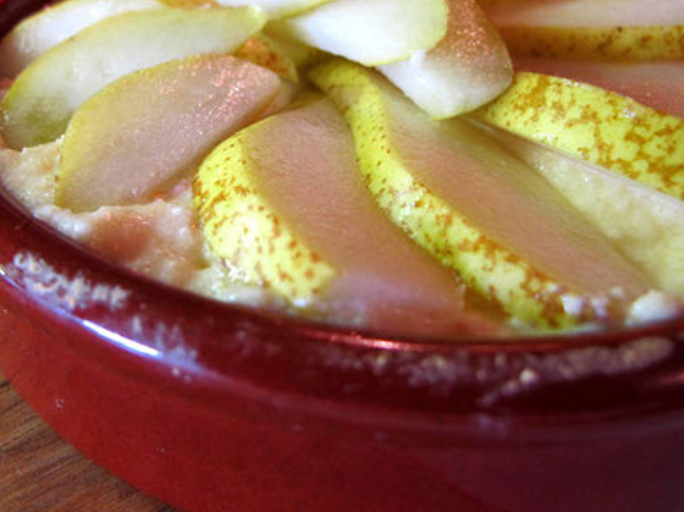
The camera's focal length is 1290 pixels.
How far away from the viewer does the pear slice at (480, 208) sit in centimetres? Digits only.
21.0

